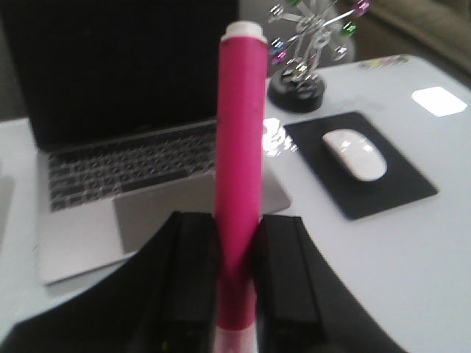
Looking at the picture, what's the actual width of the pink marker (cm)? 1.4
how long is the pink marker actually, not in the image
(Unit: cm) 9.6
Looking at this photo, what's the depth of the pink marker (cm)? 10.3
